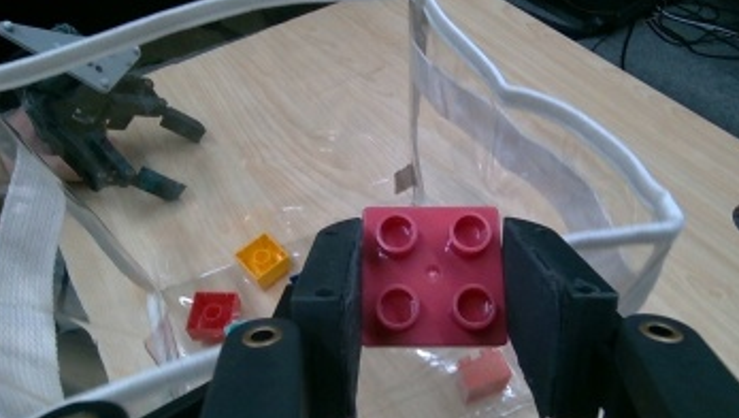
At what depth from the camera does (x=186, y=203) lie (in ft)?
1.433

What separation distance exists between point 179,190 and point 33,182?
0.643ft

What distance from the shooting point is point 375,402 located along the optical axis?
31.8 centimetres

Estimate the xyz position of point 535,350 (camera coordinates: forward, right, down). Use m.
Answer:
(0.080, 0.030, 0.025)

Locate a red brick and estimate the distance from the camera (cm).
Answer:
(433, 276), 10.5 cm

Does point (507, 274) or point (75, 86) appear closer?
point (507, 274)

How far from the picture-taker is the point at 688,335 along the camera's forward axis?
0.212ft

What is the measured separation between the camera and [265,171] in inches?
18.01

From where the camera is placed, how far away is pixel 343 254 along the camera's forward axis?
0.087m

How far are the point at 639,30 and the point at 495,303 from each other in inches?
77.30

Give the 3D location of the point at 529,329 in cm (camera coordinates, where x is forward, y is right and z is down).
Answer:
(8.4, 3.0, 2.2)

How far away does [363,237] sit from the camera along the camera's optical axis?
107 millimetres

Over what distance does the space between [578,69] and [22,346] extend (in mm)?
560

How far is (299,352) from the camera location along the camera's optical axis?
0.066 meters

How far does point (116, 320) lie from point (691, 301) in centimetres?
45.1

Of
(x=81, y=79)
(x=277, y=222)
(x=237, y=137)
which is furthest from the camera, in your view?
(x=237, y=137)

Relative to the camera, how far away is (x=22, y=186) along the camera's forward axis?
23.4cm

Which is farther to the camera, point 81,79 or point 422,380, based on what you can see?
point 81,79
